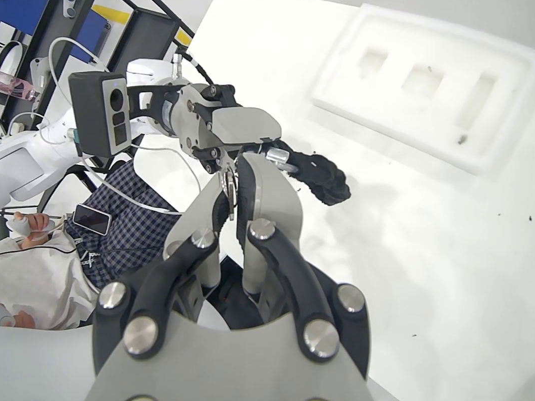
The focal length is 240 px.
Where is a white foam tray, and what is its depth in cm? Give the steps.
Position in the image: (449, 89)
Edges: (401, 141), (451, 23)
Size in the image = √((451 − 401)² + (141 − 23)²) = 128 px
Physical size ≈ 21.0 cm
Depth = focal length × physical size / size in the image = 240 × 21.0 / 128 = 39.4 cm
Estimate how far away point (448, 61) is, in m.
0.370
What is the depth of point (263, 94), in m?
0.551
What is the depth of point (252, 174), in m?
0.107
